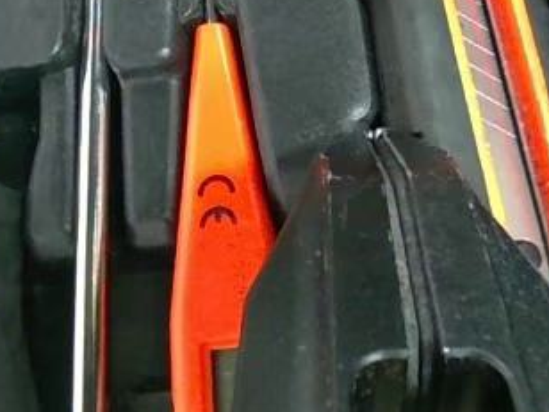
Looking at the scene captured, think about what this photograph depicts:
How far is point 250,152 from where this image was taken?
0.357 ft

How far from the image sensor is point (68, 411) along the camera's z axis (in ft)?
0.360

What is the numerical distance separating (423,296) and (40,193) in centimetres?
7.1

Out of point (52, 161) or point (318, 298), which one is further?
point (52, 161)

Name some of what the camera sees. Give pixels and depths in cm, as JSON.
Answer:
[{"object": "slim orange tester screwdriver", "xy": [216, 227], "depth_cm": 10.6}, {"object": "orange-black utility knife", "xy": [460, 11], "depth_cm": 11.2}]

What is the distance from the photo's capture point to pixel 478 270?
68 millimetres

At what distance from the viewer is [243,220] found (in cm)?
10.5

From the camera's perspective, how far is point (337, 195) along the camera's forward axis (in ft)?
0.263

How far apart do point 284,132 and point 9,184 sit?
47mm

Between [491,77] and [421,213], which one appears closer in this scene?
[421,213]

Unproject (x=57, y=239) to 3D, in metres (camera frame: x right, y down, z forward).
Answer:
(-0.033, 0.005, 0.112)

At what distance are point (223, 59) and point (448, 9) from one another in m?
0.037

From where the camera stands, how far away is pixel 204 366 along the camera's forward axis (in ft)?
0.333

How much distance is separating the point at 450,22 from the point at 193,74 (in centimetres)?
4.2

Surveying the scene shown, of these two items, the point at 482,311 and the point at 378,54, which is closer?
the point at 482,311

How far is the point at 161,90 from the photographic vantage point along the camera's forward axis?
0.372ft

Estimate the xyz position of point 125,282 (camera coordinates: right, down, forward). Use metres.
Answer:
(-0.023, 0.012, 0.114)

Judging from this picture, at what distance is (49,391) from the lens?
0.112m
